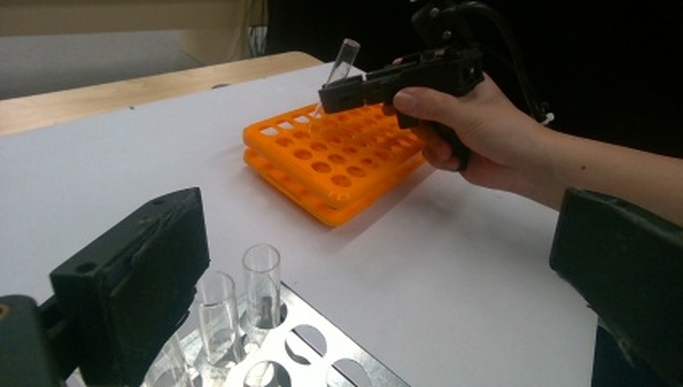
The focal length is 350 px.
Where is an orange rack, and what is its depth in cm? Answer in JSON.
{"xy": [332, 157], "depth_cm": 32.4}
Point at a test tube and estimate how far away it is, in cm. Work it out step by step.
Pixel: (260, 262)
Edges: (247, 286), (279, 286)
Size in pixels = 279 − 247 = 32 px
Physical size ≈ 1.3 cm
Depth = focal length × physical size / size in pixels = 350 × 1.3 / 32 = 14.2 cm
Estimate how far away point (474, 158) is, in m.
0.319
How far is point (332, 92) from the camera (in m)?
0.314
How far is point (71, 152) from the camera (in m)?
0.316
